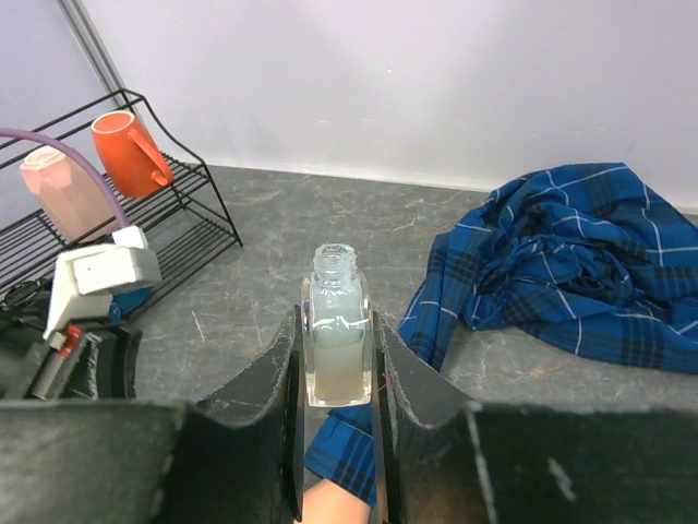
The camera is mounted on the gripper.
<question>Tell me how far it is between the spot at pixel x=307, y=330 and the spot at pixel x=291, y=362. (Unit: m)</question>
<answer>Taking depth into account, the spot at pixel x=307, y=330 and the spot at pixel x=291, y=362 are 0.017 m apart.</answer>
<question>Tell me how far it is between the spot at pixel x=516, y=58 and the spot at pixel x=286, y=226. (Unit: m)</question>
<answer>Taking depth into account, the spot at pixel x=516, y=58 and the spot at pixel x=286, y=226 are 0.446 m apart.</answer>
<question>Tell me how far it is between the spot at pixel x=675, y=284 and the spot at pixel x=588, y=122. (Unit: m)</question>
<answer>Taking depth into account, the spot at pixel x=675, y=284 and the spot at pixel x=588, y=122 are 0.279 m apart.</answer>
